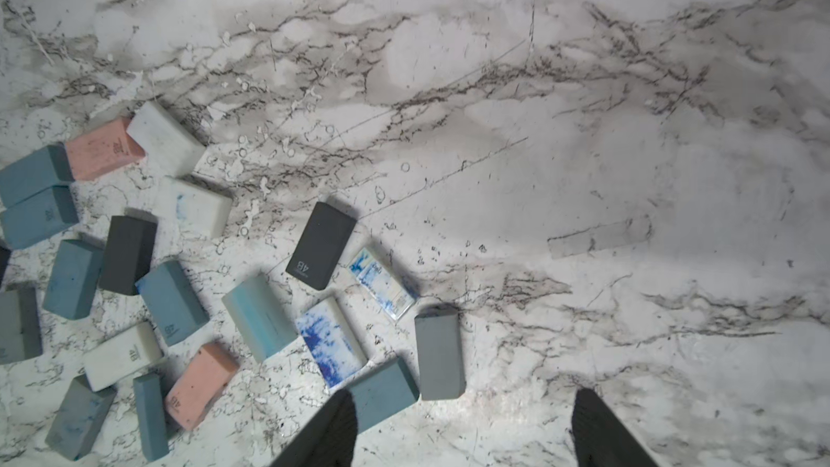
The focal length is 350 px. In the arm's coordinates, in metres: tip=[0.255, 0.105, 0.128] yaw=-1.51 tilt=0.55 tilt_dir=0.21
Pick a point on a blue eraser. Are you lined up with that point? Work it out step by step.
Blue eraser: pixel (385, 392)
Going straight down, the gripper lands at: (486, 322)
Error right in the image ≈ -0.058 m
Error up in the image ≈ -0.038 m
Image right, in the arm's axes = (cos(yaw), sin(yaw)) = (cos(-1.51), sin(-1.51)) = (0.061, -0.998)
Image up, in the arm's axes = (-sin(yaw), cos(yaw)) = (0.998, 0.061)
Move = error right × image right + error up × image up = -0.058 × (0.061, -0.998) + (-0.038) × (0.998, 0.061) = (-0.041, 0.056) m
Target = tip + move = (0.255, 0.105) + (-0.041, 0.056) = (0.214, 0.161) m
Distance to move = √((-0.041)² + 0.056²) = 0.069 m
Lined up (within 0.02 m)? 0.069 ≥ 0.02, so no
